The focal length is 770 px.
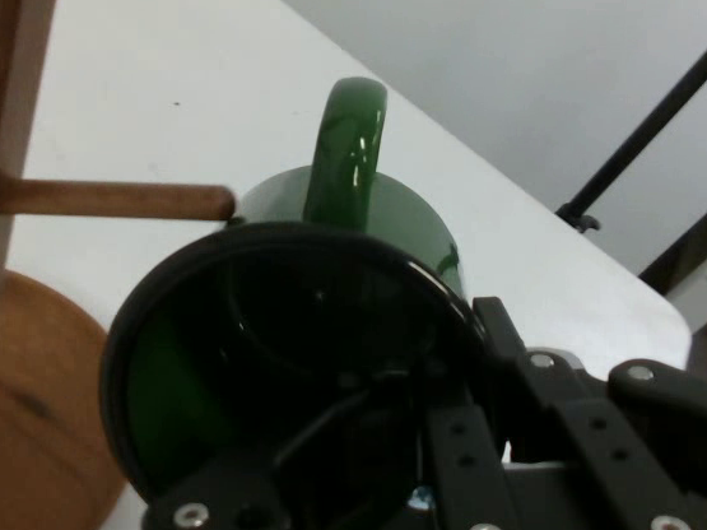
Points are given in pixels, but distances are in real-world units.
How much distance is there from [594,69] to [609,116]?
0.065 m

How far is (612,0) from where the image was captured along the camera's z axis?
848mm

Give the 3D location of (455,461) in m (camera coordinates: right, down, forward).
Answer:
(0.015, 0.029, 0.113)

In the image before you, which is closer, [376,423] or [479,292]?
[376,423]

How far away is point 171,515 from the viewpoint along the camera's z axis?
0.112 m

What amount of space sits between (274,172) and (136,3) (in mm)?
177

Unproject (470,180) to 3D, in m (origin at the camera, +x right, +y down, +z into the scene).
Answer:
(0.095, -0.069, 0.626)

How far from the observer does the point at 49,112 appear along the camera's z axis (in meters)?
0.446

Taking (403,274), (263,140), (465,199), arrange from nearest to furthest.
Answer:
1. (403,274)
2. (263,140)
3. (465,199)

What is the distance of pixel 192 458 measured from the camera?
0.626 ft

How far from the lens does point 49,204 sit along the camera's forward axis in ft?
0.646

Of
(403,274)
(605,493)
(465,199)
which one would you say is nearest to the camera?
(605,493)

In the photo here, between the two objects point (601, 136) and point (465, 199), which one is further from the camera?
point (601, 136)

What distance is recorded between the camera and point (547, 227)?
2.083ft

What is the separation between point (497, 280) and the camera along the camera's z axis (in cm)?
55.2

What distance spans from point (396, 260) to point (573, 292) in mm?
465

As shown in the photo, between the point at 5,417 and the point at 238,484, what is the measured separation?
21.7 cm

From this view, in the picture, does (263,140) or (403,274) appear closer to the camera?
(403,274)

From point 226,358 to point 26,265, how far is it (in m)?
0.194

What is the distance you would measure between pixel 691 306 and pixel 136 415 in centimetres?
103.5

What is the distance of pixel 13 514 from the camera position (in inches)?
10.97

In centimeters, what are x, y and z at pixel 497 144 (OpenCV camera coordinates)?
(18.6, -15.6, 99.6)

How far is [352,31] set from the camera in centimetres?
94.1
